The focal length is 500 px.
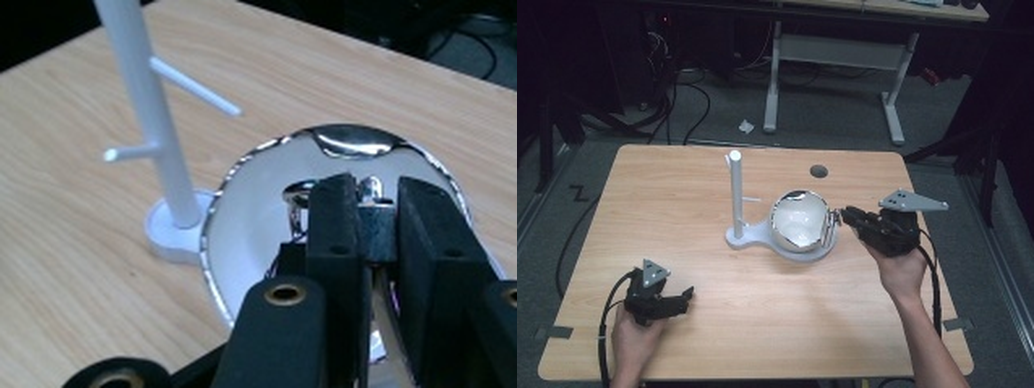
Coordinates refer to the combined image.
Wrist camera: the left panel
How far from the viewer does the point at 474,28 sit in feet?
5.750

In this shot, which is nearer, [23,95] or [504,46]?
[23,95]

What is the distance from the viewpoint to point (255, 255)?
298 mm

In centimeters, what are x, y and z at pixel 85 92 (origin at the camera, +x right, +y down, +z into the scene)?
(-16.8, -10.1, 53.0)

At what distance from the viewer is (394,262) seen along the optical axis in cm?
9.7

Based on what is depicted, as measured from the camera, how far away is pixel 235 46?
0.562 meters

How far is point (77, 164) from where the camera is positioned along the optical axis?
45.0 centimetres

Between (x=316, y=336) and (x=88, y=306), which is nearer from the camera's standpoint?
(x=316, y=336)

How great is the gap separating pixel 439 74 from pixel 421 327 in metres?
0.448

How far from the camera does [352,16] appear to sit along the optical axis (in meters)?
1.581

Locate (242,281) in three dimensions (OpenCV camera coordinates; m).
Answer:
(-0.008, 0.049, 0.283)

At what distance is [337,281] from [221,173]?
0.343 m

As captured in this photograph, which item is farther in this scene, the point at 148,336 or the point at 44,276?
the point at 44,276

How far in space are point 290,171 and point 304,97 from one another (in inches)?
8.49

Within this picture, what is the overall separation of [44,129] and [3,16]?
1.451 feet

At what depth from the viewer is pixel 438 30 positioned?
1.757 m

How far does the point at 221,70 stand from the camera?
0.532 m
